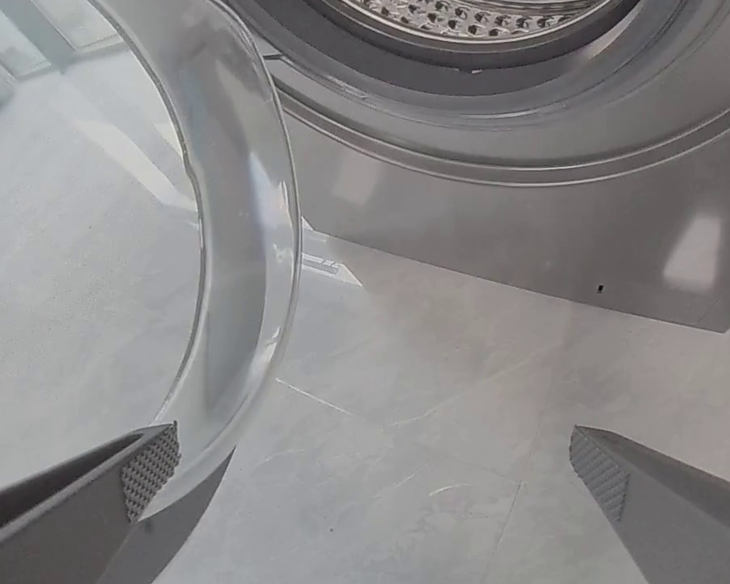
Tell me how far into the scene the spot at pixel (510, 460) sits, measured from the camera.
Close to 46.2 centimeters.
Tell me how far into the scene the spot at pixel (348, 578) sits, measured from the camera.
Close to 46.7 centimeters.
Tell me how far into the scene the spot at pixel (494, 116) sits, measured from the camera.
Close to 26.3 centimeters.
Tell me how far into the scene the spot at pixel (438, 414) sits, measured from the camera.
Close to 51.4 centimeters.
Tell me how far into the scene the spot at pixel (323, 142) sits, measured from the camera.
Close to 40.0 centimeters.
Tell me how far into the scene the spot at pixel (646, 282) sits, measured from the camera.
Close to 37.1 centimeters.
